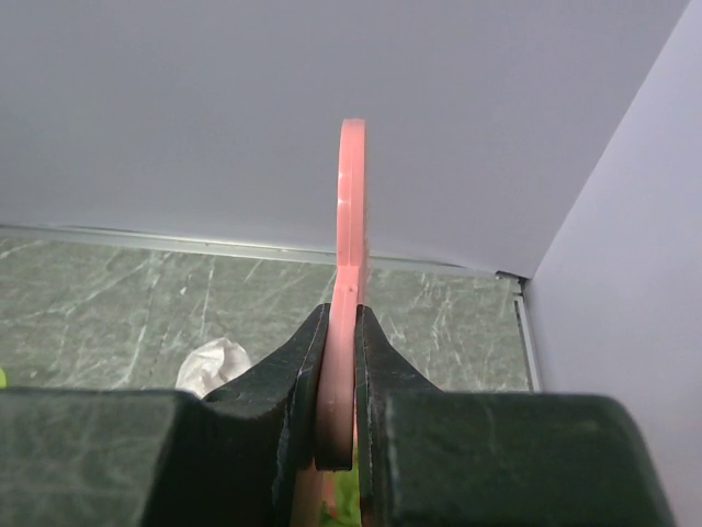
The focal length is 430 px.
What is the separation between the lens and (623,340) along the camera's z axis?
0.527m

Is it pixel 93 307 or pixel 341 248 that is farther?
pixel 93 307

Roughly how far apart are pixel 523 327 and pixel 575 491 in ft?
2.583

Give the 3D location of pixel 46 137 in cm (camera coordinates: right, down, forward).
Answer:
(-50.8, -20.1, 69.4)

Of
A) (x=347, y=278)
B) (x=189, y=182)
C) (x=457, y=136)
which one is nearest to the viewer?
(x=347, y=278)

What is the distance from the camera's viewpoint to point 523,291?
827mm

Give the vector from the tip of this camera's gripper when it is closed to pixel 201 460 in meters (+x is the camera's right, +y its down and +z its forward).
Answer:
(-0.008, -0.002, -0.113)

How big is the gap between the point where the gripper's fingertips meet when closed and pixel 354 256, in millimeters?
23

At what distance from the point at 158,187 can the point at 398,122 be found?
440mm

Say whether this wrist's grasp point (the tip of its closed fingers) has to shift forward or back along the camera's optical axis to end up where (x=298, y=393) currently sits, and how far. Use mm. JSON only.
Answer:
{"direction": "back", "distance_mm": 73}

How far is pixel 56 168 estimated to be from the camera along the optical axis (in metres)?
0.745

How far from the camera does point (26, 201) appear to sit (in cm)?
81.8

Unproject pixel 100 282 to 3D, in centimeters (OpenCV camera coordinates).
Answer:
(-47.4, 3.9, 78.4)

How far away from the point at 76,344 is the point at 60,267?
187 millimetres

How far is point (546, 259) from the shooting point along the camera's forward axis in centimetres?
77.4

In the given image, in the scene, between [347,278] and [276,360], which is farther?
[347,278]

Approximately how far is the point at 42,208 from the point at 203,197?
34.3 cm

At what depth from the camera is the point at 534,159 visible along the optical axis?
0.640 metres

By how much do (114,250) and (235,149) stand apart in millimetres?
354

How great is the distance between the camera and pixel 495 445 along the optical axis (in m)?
0.031

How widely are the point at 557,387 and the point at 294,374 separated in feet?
2.315

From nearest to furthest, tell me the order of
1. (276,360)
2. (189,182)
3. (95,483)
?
(95,483) → (276,360) → (189,182)

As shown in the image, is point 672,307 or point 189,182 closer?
point 672,307

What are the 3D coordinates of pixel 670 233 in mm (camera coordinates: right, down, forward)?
(338, -31, 464)

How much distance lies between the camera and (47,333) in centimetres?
71.5

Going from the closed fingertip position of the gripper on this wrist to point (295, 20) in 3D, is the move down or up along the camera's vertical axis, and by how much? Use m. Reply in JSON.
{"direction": "up", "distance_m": 0.313}

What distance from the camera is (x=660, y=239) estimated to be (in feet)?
1.570
